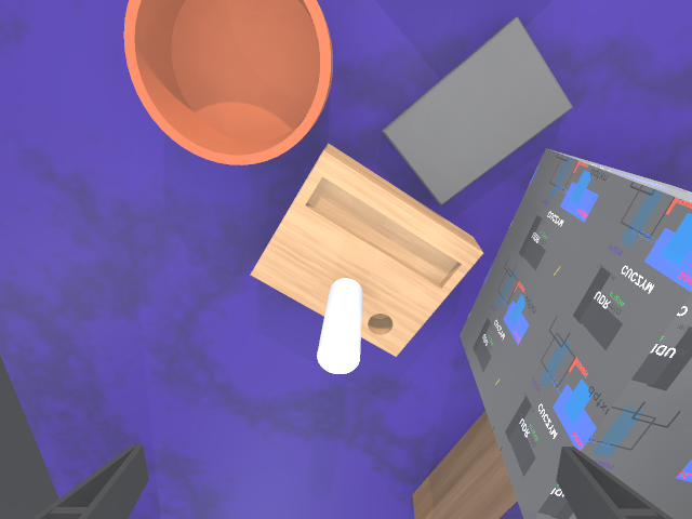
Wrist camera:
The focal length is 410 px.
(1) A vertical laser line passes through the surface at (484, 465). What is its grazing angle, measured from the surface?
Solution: 90°.
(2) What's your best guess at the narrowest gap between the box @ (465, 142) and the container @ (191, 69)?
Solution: 2.7 cm.
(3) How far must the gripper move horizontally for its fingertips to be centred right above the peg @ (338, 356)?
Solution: 0.7 cm.
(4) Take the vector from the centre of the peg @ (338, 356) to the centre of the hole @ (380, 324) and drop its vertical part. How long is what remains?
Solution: 2.4 cm.
